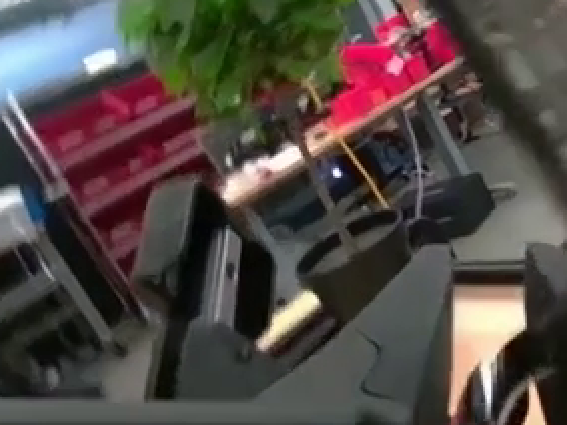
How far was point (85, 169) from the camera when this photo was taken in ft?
14.345

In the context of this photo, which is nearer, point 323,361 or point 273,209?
point 323,361

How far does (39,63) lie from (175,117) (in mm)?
896

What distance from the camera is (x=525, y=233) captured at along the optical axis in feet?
8.796

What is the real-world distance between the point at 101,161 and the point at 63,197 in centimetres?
30.7

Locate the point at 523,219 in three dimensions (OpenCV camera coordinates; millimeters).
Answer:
(1094, 38, 2820)

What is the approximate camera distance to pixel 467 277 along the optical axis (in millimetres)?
623

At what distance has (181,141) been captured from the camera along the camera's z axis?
176.44 inches

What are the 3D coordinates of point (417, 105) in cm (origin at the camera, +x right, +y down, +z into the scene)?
(70.6, -56.3, 332.1)

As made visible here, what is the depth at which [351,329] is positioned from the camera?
7.4 cm

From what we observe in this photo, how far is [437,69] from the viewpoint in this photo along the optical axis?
9.907 feet

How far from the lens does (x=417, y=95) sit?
2.885 m

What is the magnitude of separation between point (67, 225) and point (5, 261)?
1.443 feet

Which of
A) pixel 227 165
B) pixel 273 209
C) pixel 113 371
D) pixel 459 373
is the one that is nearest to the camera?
pixel 459 373

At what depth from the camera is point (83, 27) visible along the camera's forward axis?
453.0 centimetres

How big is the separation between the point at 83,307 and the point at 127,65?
1603mm

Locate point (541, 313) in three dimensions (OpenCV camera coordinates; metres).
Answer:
(0.037, 0.015, 0.088)

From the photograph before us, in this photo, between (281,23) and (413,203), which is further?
(413,203)

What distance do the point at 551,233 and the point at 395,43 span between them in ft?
4.006

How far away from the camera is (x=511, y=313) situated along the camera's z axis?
534mm

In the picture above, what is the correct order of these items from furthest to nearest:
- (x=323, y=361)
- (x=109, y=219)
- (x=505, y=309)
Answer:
1. (x=109, y=219)
2. (x=505, y=309)
3. (x=323, y=361)

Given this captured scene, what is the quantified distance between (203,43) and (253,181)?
84.36 inches

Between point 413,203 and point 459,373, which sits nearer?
point 459,373
